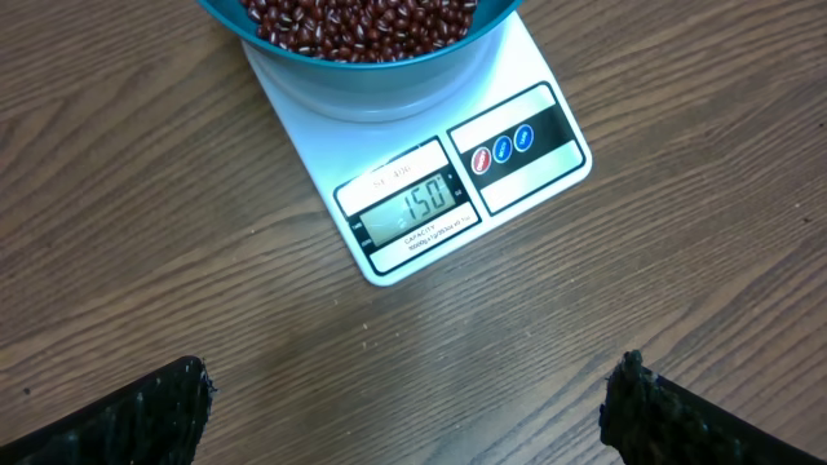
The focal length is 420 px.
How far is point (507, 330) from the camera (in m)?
0.252
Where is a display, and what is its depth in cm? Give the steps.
Pixel: (423, 200)
Edge pixels: (367, 231), (448, 188)
Apparent size = √((448 − 367)² + (231 − 188)²) = 92 px
Physical size ≈ 5.2 cm
Depth = focal length × physical size ÷ apparent size = 420 × 5.2 ÷ 92 = 23.7 cm
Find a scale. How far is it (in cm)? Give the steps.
Pixel: (434, 159)
Edge pixels: (308, 169), (537, 47)
Apparent size = √((537 − 308)² + (169 − 47)²) = 259 px
Physical size ≈ 15.0 cm
Depth = focal length × physical size ÷ apparent size = 420 × 15.0 ÷ 259 = 24.3 cm
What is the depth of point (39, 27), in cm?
25.2
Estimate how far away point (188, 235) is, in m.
0.246
